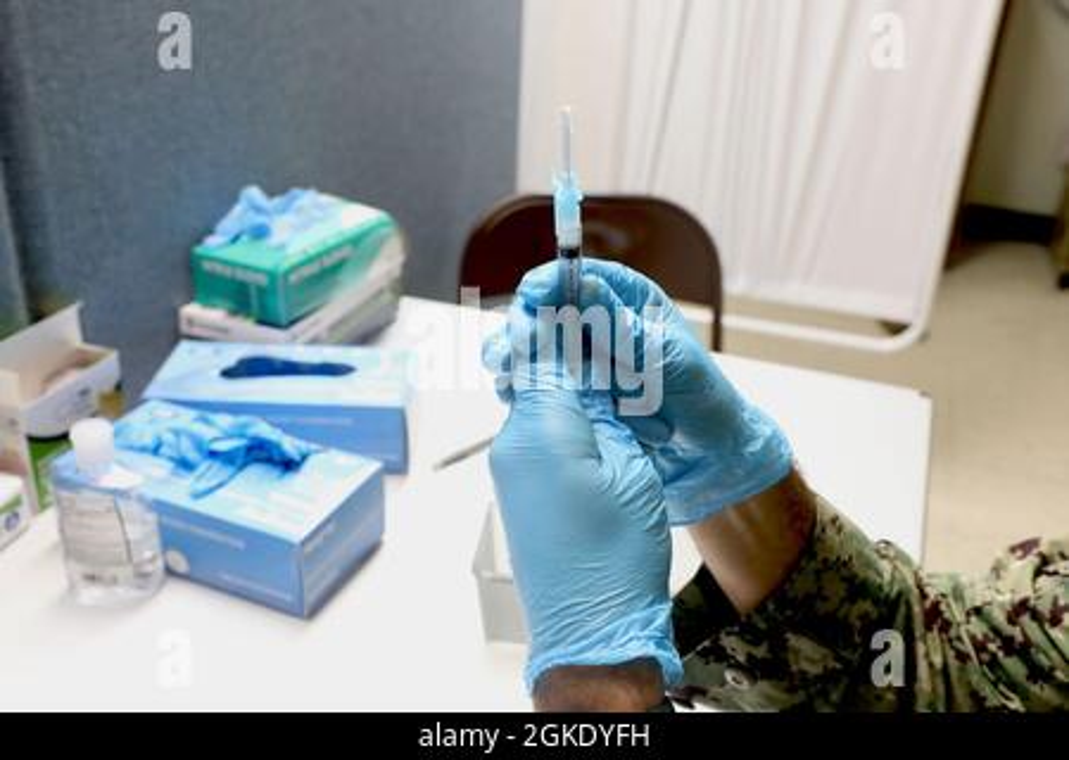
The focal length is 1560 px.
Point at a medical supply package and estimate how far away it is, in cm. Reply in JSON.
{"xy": [255, 516], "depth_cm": 107.4}
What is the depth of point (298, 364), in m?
1.269
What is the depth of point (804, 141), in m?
2.010
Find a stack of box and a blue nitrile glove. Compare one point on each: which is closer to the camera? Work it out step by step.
Stack of box: pixel (300, 283), depth ≈ 135.0 cm
Blue nitrile glove: pixel (583, 530), depth ≈ 90.9 cm
Depths: 90.9 < 135.0
Closer: blue nitrile glove
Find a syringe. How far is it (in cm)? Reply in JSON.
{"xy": [568, 214], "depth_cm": 93.4}
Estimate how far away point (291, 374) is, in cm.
126.0
